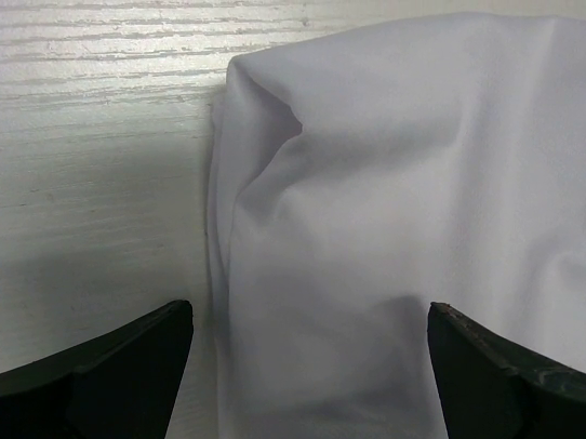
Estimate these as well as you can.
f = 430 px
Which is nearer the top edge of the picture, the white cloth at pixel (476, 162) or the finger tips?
the white cloth at pixel (476, 162)

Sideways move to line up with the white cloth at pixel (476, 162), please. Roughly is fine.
6 cm to the right

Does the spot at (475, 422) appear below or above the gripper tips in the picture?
below

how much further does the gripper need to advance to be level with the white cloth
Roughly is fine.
5 cm

